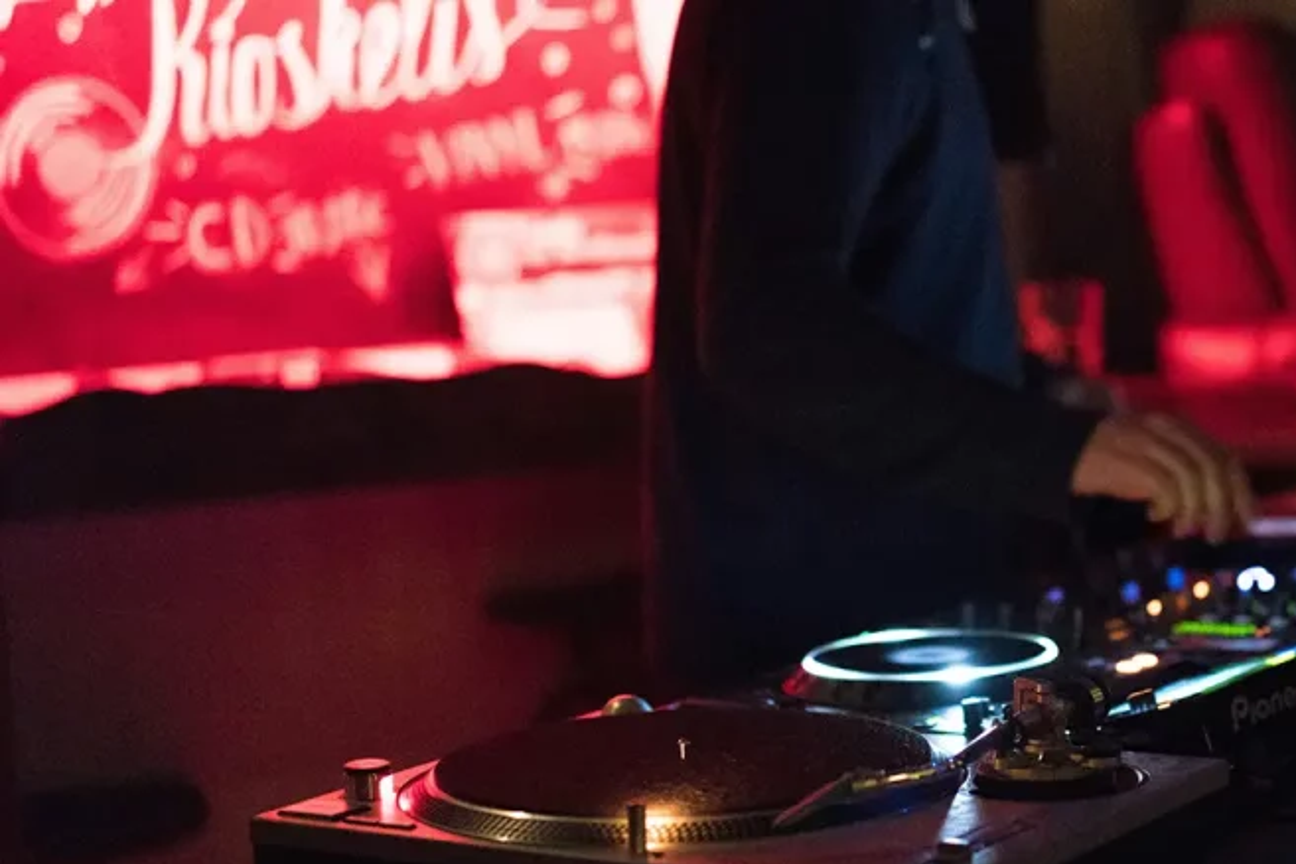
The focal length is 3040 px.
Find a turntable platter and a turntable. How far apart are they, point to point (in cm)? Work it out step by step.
Turntable platter: at (665, 776), depth ≈ 170.5 cm
Turntable: at (722, 825), depth ≈ 165.0 cm
Offset in the image plane ≈ 4.4 cm
Depth offset = 170.5 - 165.0 = 5.5 cm
Distance = √(offset in the image plane² + depth offset²) = √(4.4² + 5.5²) = 7.0 cm
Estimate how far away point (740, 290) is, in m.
2.079
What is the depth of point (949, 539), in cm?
250.9
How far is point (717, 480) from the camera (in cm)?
238.4
